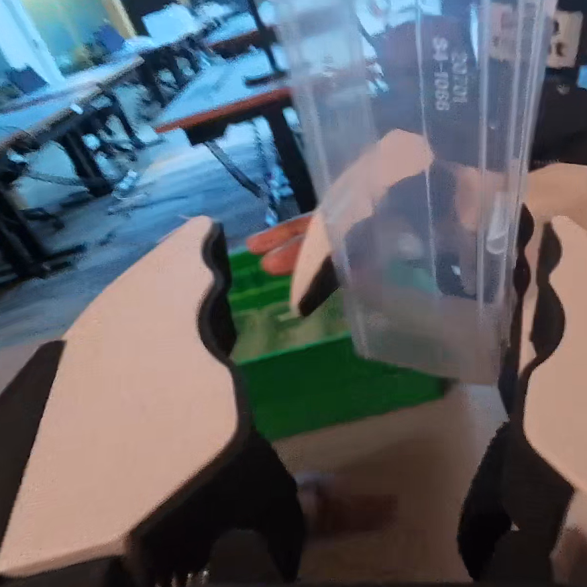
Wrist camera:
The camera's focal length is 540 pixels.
depth margin the spot at (62, 174) over the spot at (19, 212)	119 cm
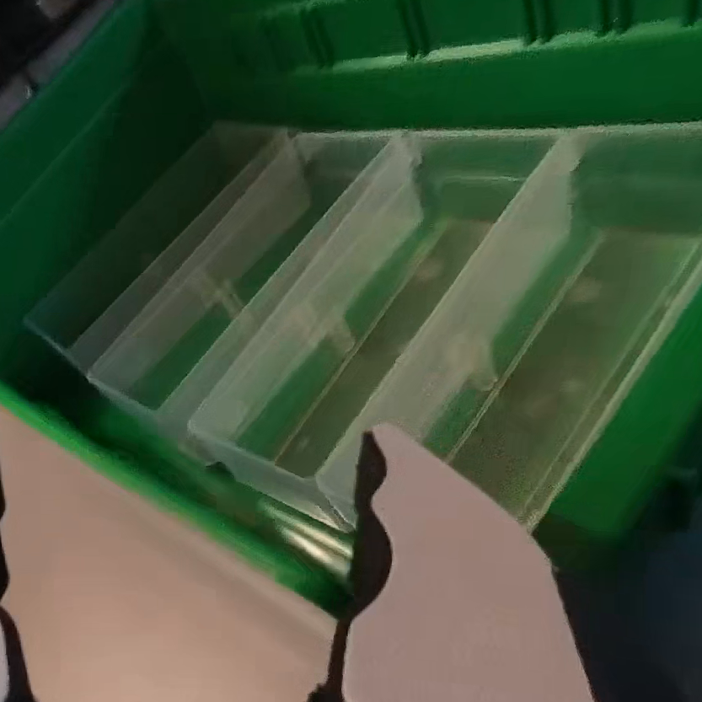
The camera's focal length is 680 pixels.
depth margin the spot at (163, 263) over the spot at (675, 281)	6 cm
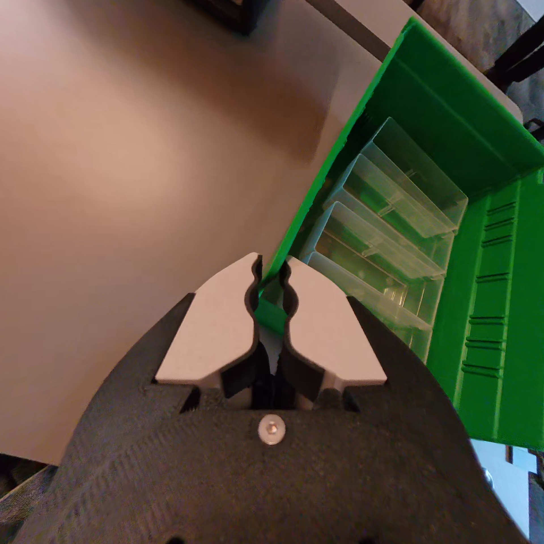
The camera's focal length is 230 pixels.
depth margin the spot at (15, 495) over the spot at (379, 351)	8 cm
